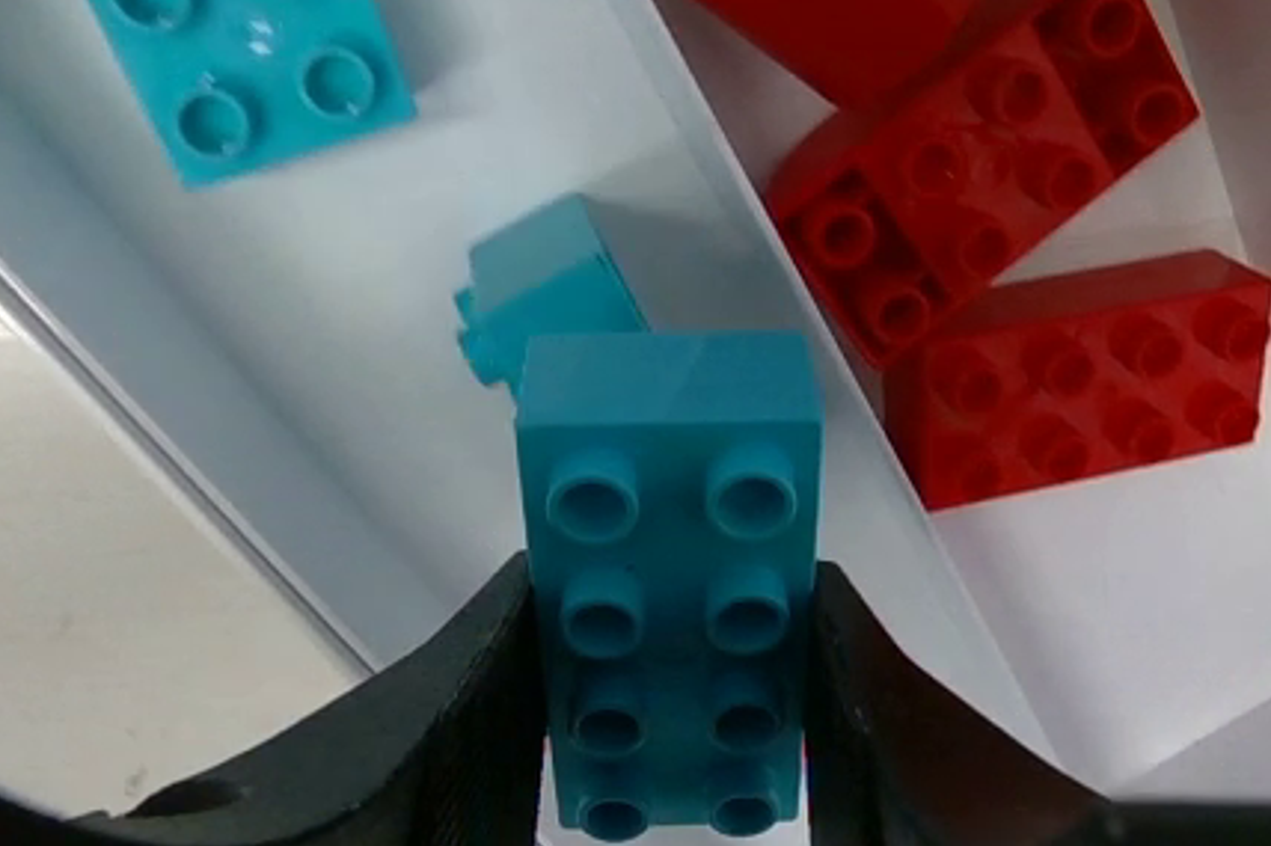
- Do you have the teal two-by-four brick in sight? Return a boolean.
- true
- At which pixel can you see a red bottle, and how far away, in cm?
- This photo doesn't show any red bottle.
